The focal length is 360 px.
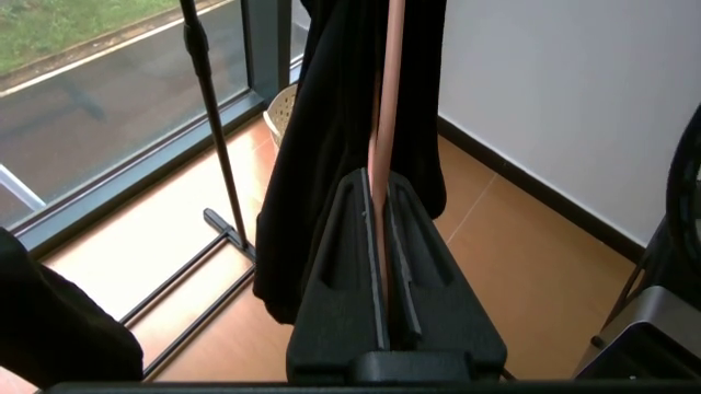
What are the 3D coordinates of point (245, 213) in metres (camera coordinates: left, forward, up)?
(0.358, 1.270, -0.059)

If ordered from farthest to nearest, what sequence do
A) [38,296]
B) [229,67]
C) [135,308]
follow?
[229,67]
[135,308]
[38,296]

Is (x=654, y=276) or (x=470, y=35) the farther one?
(x=470, y=35)

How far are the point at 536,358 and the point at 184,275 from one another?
114.7 centimetres

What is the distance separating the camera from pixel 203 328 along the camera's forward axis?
1044 mm

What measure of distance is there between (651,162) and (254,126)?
144.8 centimetres

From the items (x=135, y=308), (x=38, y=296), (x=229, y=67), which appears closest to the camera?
(x=38, y=296)

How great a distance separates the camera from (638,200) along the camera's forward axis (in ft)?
4.013

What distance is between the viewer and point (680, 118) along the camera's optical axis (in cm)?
102.5

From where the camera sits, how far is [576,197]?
54.30 inches

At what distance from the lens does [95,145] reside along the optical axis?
1168 millimetres

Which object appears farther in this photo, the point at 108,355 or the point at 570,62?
the point at 570,62

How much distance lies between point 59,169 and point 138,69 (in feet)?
1.340

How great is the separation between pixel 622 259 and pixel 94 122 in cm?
195.2

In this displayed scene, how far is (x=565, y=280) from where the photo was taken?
4.215ft

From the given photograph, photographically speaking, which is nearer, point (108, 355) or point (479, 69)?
point (108, 355)

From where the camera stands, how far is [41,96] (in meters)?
0.964

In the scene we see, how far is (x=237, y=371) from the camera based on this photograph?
3.252 feet

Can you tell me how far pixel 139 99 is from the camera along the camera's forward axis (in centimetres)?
118.1

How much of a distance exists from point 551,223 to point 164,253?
1.450 metres

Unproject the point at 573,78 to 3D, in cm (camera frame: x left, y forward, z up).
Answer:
(-76.1, 117.1, 39.9)

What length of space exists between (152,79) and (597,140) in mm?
1530

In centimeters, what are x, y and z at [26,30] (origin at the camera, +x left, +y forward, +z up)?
(77.2, 85.6, 40.6)
